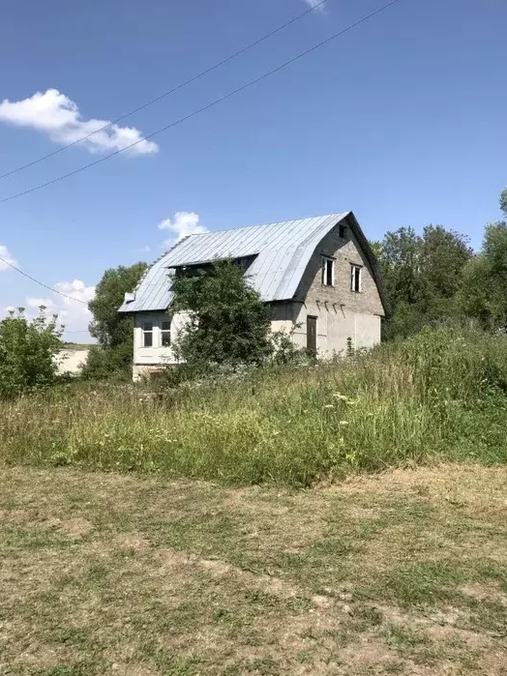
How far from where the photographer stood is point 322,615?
2747mm

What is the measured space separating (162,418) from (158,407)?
3.08 feet

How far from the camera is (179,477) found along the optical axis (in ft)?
19.5

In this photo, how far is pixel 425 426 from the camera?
21.0 ft

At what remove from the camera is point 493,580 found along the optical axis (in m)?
3.07

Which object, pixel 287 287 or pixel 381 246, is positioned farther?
pixel 381 246

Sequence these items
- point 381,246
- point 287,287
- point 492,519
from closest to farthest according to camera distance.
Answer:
point 492,519, point 287,287, point 381,246

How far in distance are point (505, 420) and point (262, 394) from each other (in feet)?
10.3

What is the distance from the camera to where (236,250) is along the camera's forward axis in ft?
89.5

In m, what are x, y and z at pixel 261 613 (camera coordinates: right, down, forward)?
(0.04, 1.31, 2.78)

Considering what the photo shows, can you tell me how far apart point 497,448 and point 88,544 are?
4.20 meters

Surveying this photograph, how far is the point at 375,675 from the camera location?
2240 mm

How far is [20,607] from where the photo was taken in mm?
2933

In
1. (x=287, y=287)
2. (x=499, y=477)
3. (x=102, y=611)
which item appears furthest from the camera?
(x=287, y=287)

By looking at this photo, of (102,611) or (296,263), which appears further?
(296,263)

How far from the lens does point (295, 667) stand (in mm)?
2312

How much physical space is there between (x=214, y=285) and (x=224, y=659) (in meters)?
18.4

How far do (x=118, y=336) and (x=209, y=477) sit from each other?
1790 inches

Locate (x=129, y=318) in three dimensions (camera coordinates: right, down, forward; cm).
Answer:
(-1024, -159, 4873)

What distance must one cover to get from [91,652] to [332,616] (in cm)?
108

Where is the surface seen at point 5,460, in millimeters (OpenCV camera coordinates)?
(-3005, 1489, 7157)

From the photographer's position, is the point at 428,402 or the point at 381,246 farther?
the point at 381,246

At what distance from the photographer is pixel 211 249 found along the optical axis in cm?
2833
